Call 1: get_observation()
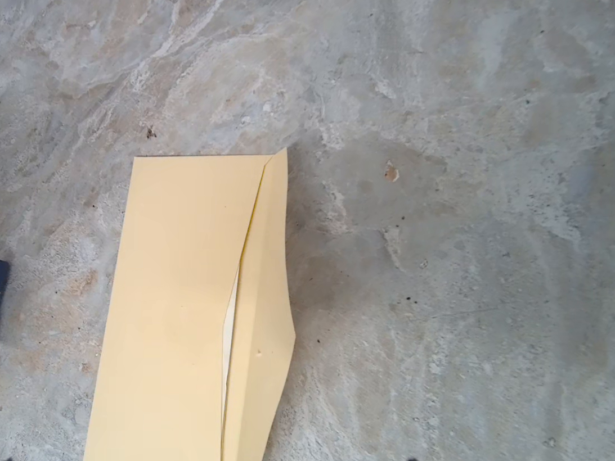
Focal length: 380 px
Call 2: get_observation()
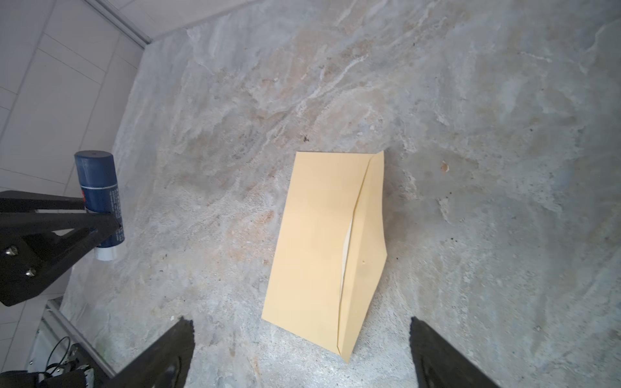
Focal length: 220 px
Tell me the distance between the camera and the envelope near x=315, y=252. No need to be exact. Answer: 28 cm
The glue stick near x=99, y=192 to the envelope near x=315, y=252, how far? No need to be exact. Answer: 22 cm
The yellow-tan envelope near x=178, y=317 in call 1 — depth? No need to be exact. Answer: 24 cm
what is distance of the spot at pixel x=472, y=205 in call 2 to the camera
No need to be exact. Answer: 21 cm
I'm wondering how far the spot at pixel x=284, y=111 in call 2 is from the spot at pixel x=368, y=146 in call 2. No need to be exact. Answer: 15 cm
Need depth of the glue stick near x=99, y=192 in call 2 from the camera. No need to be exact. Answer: 19 cm
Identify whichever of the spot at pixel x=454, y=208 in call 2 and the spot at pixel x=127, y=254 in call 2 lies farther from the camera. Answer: The spot at pixel x=127, y=254 in call 2
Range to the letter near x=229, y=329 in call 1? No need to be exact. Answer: 24 cm
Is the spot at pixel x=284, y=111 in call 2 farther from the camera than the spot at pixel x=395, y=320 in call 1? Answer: Yep
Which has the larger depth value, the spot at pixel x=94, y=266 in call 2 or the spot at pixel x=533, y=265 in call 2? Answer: The spot at pixel x=94, y=266 in call 2
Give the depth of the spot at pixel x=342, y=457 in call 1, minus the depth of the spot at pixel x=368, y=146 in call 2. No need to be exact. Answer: -6 cm
